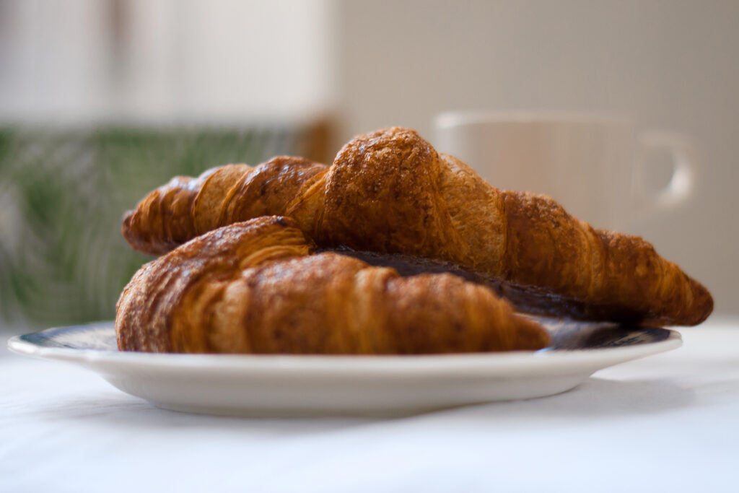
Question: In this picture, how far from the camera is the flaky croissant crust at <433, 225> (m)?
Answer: It's 0.333 m away.

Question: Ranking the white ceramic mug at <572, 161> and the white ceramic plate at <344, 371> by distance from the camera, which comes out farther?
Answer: The white ceramic mug sits farther back.

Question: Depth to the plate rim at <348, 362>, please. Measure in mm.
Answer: Maybe 264 mm.

